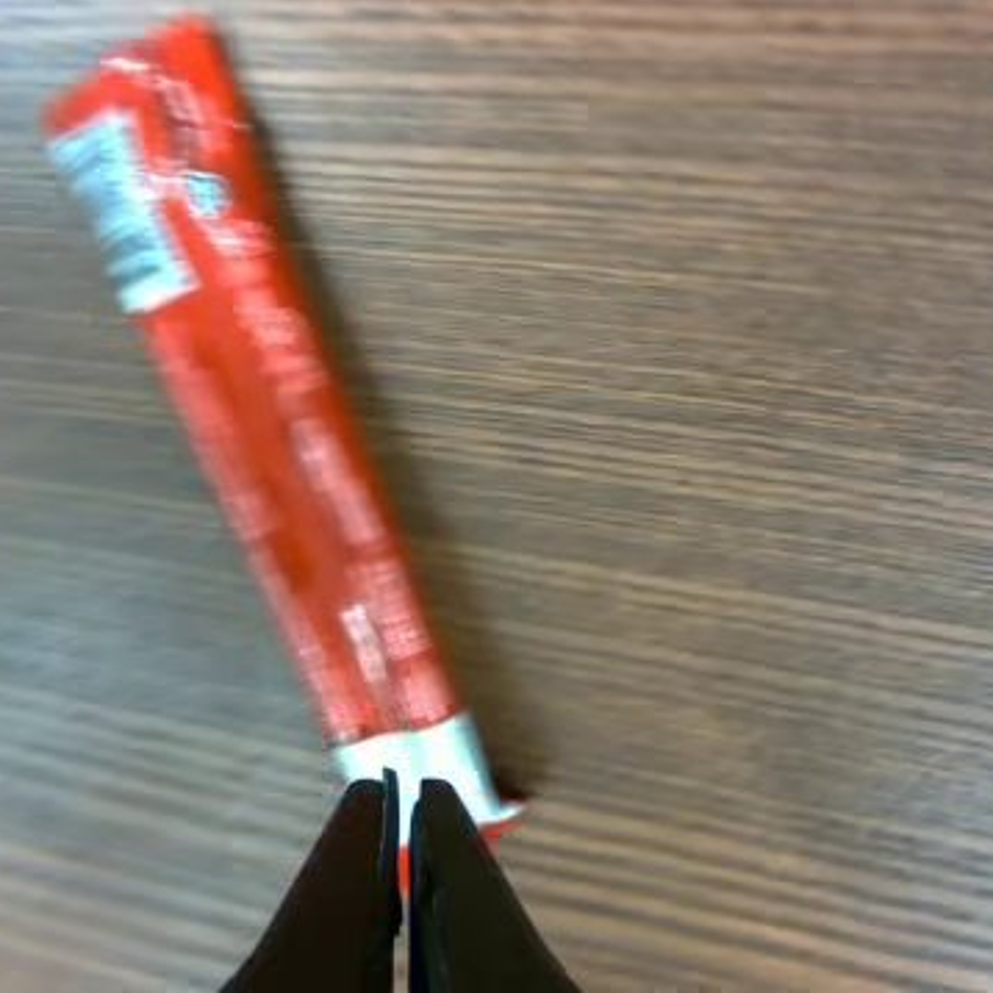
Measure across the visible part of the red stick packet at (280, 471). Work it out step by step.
Actual span ≈ 13.4 cm
Endpoints: (116, 50), (400, 777)
Span in the image = √((400 - 116)² + (777 - 50)²) = 781 px
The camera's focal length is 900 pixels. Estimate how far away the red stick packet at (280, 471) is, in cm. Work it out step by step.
Distance = focal length × actual span / span in the image = 900 × 13.4 / 781 = 15.4 cm
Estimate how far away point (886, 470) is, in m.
0.14
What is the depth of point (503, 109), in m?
0.14
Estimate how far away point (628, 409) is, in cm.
14.4
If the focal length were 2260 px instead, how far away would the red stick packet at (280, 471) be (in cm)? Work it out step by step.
Distance = focal length × actual span / span in the image = 2260 × 13.4 / 781 = 38.8 cm
